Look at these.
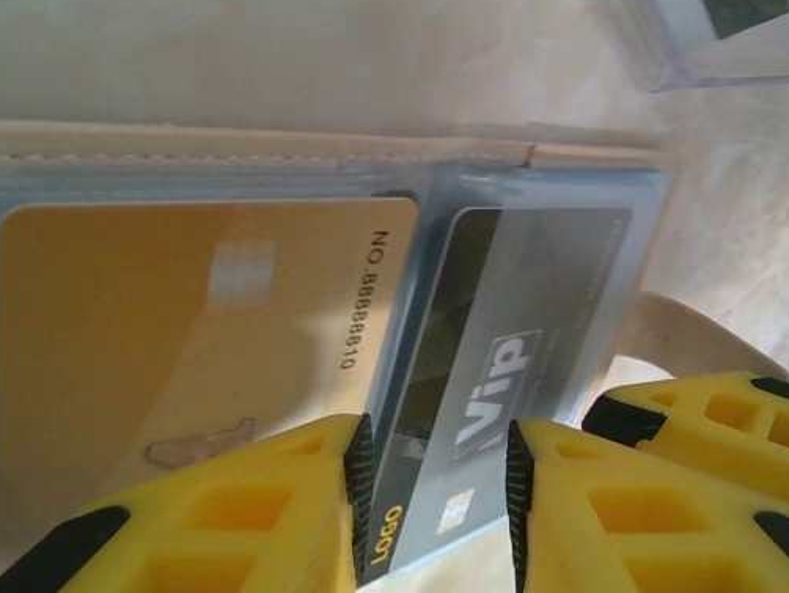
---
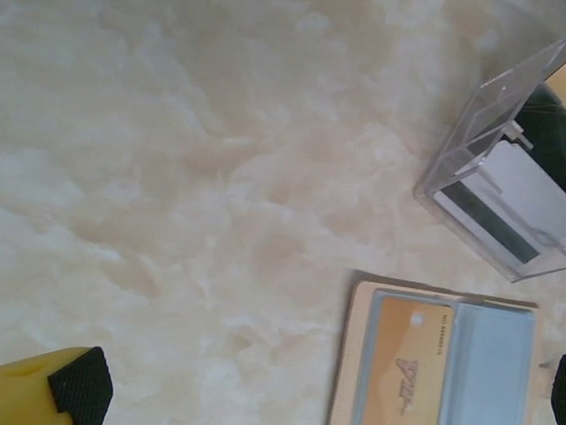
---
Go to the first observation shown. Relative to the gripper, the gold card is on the left.
